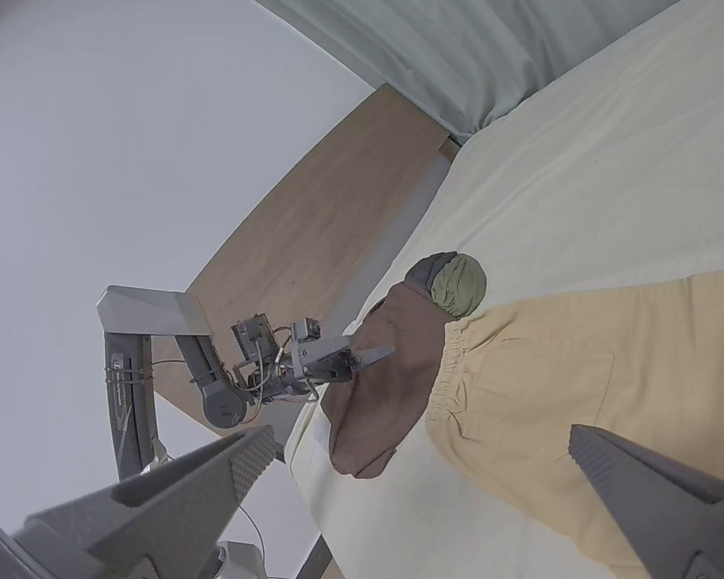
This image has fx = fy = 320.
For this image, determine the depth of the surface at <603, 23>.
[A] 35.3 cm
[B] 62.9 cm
B
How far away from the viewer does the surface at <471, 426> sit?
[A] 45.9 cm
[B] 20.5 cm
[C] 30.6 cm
C
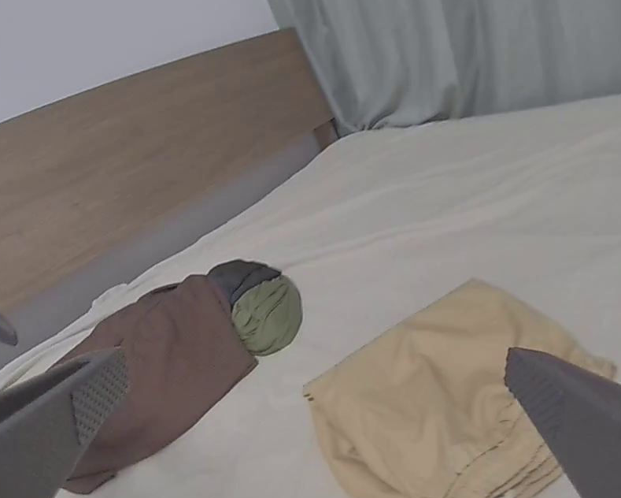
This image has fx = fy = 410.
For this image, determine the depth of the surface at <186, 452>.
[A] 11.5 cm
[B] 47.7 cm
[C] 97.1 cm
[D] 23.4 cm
B
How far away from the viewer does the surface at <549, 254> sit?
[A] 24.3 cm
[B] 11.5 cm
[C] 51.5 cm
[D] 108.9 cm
C
